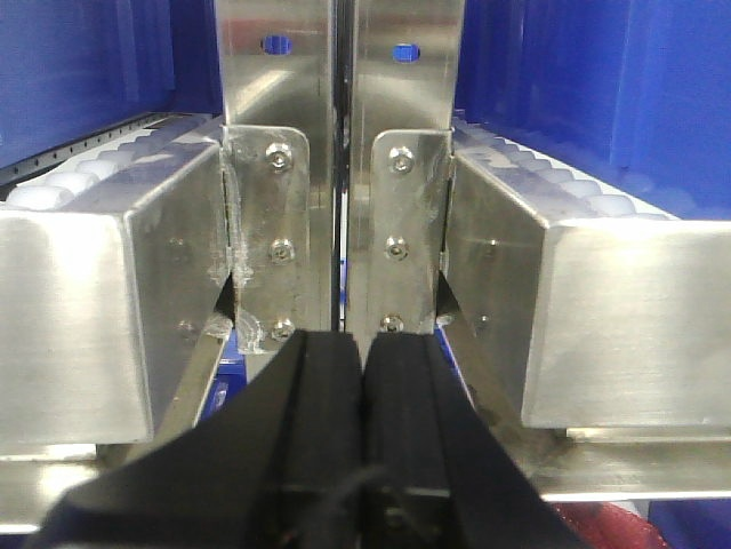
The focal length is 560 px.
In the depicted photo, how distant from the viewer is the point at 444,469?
69mm

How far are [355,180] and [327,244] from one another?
0.116 feet

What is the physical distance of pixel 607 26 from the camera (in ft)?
0.991

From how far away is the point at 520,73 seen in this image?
42.8 centimetres

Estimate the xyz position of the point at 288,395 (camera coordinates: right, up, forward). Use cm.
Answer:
(-1.0, -2.2, 8.4)

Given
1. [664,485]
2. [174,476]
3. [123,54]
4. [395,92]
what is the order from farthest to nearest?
1. [123,54]
2. [395,92]
3. [664,485]
4. [174,476]

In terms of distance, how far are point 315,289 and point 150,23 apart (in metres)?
0.310

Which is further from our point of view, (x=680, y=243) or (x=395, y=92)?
(x=395, y=92)

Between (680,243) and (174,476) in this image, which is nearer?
(174,476)

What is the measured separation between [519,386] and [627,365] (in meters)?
0.039

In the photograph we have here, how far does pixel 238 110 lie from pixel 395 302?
13.0 cm

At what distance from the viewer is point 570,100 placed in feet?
1.140

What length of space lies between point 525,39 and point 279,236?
0.267 m

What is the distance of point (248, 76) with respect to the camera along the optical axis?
0.247m

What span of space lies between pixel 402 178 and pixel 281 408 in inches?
8.14

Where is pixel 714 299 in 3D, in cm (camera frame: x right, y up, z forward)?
(10.2, -1.4, 16.0)

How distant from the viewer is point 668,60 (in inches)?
10.31

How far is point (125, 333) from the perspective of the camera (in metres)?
0.137

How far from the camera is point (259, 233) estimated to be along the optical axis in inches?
10.94

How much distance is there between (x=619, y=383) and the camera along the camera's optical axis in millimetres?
165

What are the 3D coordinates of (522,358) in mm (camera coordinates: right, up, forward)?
(44, -28, 145)

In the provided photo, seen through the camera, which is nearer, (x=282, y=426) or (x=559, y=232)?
(x=282, y=426)

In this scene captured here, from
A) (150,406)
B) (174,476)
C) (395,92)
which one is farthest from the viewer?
(395,92)
